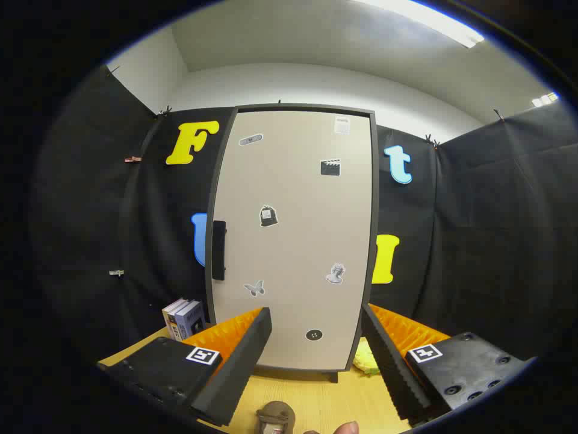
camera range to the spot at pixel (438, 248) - 858 millimetres
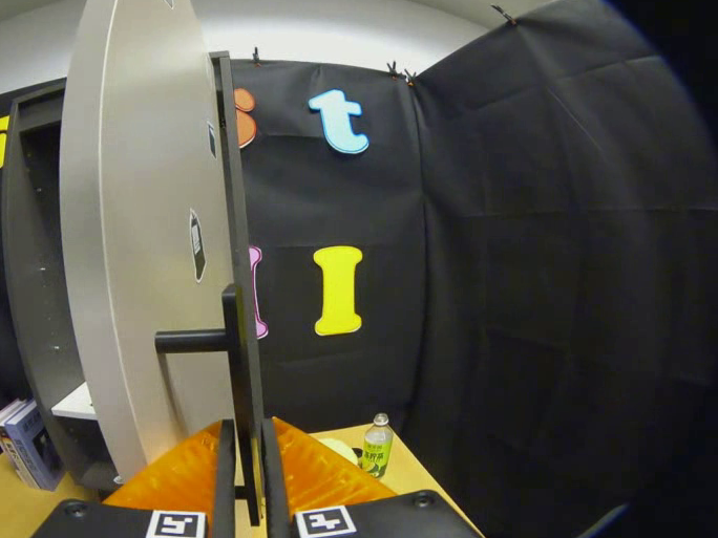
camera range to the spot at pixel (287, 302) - 1010 millimetres
